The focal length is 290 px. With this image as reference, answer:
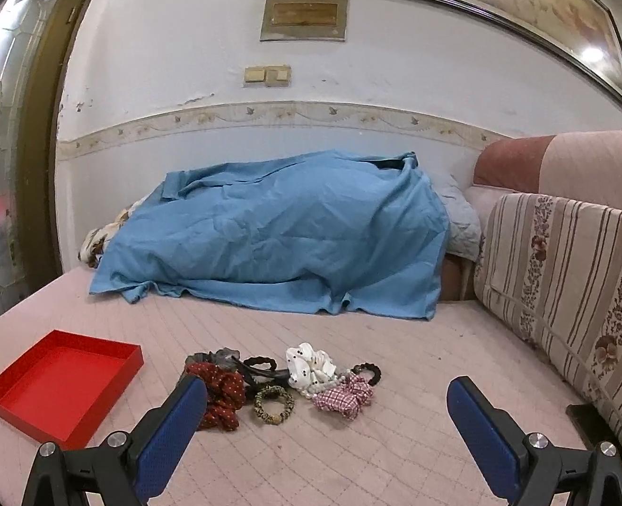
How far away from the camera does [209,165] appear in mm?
1014

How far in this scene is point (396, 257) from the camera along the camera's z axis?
28.20 inches

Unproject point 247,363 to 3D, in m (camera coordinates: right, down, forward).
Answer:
(-0.094, 0.156, 0.389)

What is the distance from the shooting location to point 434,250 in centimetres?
69.0

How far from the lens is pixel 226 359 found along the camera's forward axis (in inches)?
14.43

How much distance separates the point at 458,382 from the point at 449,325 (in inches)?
23.08

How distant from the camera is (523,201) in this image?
1.752ft

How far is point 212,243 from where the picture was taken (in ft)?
2.329

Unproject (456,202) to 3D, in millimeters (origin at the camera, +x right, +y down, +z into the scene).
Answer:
(425, -160, 779)

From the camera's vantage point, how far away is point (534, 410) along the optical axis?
30.3cm

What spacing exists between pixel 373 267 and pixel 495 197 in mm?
450

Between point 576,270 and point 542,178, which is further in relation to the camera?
point 542,178

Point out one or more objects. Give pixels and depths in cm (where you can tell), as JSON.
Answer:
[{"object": "patterned border strip", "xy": [284, 112], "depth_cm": 96.8}, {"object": "pale wall", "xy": [379, 122], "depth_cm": 96.2}, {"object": "striped floral cushion", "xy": [591, 297]}, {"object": "switch plate", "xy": [267, 75], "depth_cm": 93.6}, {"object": "pink quilted bed", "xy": [332, 462], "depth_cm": 26.2}, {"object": "blue sheet", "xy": [284, 235], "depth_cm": 70.1}]

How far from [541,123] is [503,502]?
4.625 ft

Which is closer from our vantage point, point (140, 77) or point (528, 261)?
point (528, 261)

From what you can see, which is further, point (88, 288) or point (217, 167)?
point (217, 167)

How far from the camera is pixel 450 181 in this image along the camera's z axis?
2.904ft

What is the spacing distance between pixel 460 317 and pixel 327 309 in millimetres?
338
